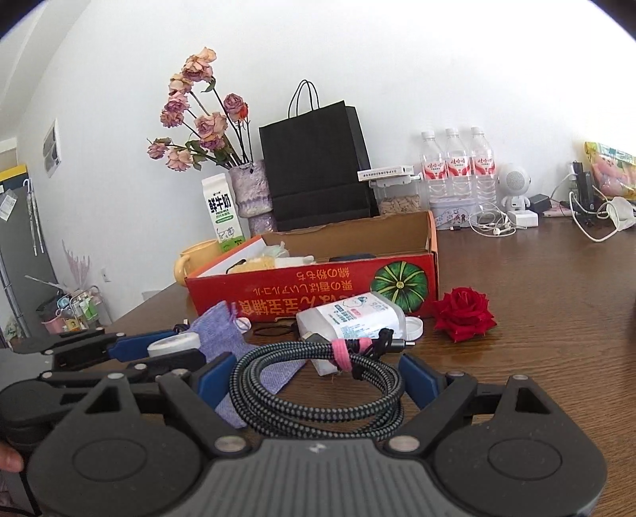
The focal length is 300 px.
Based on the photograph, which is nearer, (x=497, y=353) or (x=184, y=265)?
(x=497, y=353)

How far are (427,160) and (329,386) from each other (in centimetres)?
62.1

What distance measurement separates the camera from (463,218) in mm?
575

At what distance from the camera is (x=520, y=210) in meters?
0.526

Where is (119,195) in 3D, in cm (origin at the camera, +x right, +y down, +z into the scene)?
(-97.0, -44.5, 114.4)

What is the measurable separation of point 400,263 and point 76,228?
81.98 inches

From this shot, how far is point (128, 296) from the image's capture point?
4.685 feet

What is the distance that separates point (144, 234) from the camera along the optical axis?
1.165m

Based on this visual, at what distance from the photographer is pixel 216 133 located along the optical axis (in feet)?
2.085

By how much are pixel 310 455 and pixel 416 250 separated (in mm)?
479

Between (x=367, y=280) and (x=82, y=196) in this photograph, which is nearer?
(x=367, y=280)

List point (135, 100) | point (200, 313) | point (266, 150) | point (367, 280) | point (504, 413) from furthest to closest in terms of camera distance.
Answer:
point (135, 100), point (266, 150), point (200, 313), point (367, 280), point (504, 413)

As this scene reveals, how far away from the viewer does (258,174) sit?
2.421 feet

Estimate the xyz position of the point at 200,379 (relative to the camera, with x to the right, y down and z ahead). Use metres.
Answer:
(-0.045, 0.035, 0.103)

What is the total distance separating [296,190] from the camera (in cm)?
72.0

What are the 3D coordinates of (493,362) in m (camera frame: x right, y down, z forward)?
(0.144, 0.062, 0.209)

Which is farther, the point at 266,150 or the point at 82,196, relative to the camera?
the point at 82,196

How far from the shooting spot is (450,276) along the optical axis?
1.244ft

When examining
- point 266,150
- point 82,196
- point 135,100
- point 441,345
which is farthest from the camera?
point 82,196

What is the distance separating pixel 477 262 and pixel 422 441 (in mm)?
414

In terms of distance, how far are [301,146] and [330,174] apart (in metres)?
0.107

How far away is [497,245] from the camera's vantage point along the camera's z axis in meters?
0.446

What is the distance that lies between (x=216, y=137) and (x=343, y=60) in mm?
398
